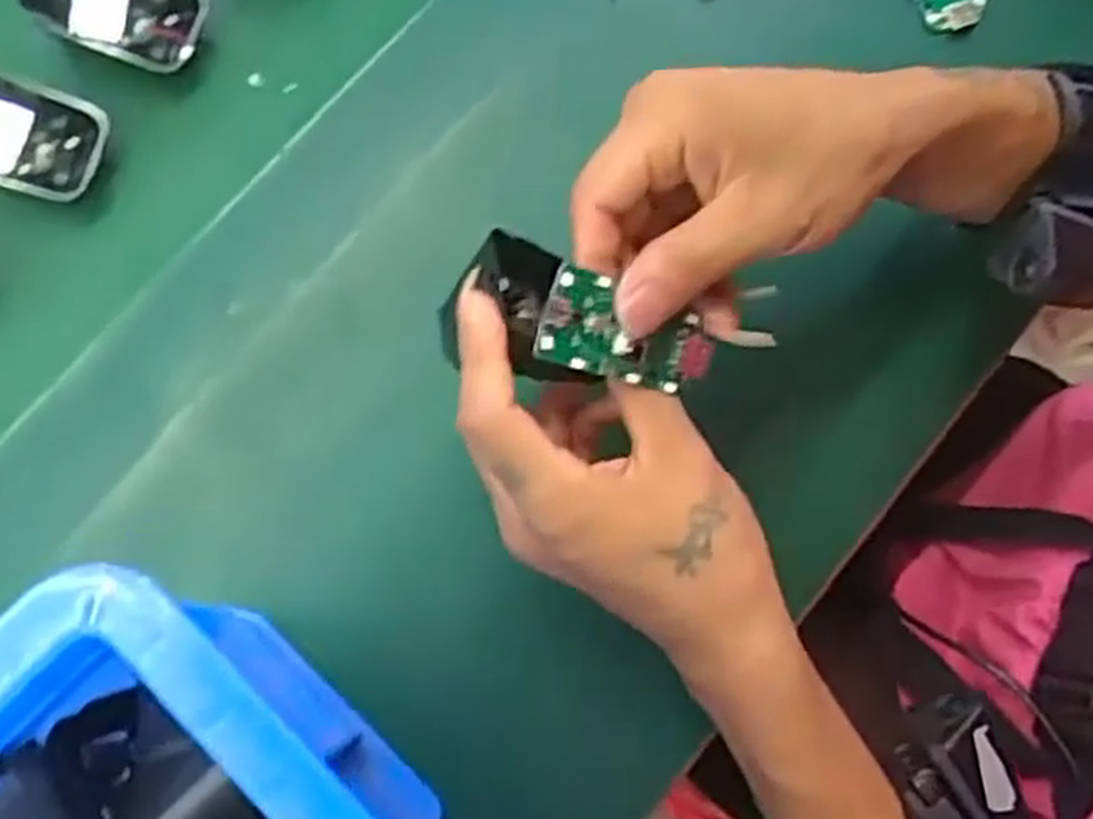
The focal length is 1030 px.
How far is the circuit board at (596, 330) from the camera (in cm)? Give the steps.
Endpoints: (543, 304), (710, 362)
Physical span ≈ 5.9 cm
Span in the image = √((710 - 543)² + (362 - 304)²) = 177 px
Distance = focal length · physical span / span in the image = 1030 · 5.9 / 177 = 34.3 cm
